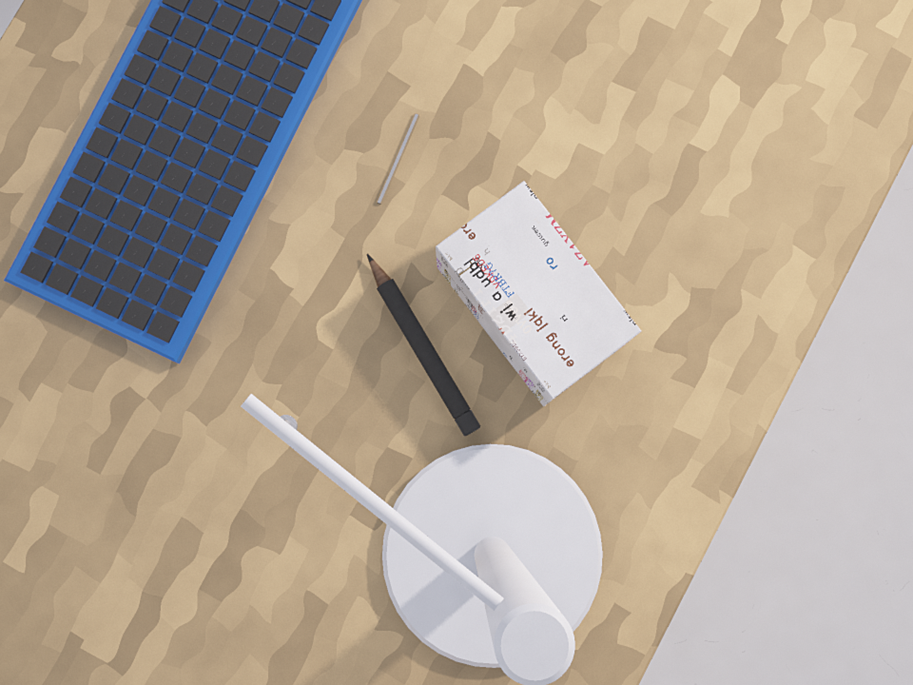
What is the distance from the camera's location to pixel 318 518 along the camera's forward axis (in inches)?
30.21

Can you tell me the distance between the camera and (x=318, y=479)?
0.77m

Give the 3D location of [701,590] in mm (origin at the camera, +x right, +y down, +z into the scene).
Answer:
(323, 327, 1520)

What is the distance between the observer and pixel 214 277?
77.3cm

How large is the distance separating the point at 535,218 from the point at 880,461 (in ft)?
3.29

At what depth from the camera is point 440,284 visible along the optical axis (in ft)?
2.58

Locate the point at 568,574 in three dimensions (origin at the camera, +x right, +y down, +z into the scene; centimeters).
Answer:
(7.3, 15.1, 74.9)

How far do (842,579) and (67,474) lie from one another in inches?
43.26

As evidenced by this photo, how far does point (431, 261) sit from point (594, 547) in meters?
0.22

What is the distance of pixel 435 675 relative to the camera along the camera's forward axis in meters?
0.76

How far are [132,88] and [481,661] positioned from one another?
449 millimetres

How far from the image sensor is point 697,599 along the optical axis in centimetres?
151.9

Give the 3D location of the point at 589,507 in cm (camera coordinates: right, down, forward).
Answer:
(8.7, 10.8, 75.6)

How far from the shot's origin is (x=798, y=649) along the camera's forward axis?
4.957 ft

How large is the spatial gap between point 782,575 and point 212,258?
102.3 cm

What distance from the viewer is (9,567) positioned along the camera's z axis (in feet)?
2.51

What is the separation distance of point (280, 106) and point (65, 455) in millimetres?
276

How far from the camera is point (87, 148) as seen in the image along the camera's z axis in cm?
78.3
